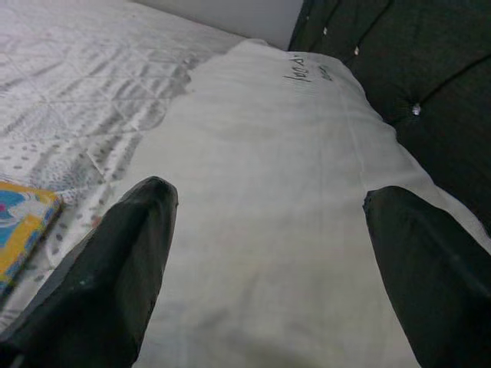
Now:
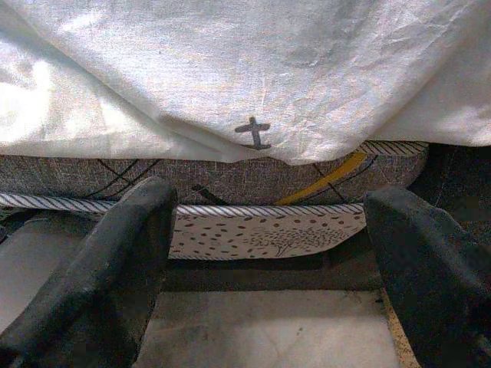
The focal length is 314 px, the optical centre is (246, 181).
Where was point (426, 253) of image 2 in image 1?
on the gripper
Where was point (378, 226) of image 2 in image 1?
on the gripper
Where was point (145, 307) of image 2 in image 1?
on the gripper
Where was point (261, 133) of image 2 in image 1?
out of view
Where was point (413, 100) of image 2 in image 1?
out of view
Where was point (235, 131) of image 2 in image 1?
out of view
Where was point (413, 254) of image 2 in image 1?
on the gripper
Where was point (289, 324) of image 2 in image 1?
out of view
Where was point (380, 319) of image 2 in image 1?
out of view
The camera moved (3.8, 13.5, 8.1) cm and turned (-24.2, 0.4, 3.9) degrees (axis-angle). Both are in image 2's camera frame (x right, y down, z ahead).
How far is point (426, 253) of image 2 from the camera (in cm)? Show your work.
In image 1: it moves with the camera, so can't triangulate
Depth ≈ 6.9 cm
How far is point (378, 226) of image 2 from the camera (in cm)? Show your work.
In image 1: it moves with the camera, so can't triangulate
Depth ≈ 9.2 cm
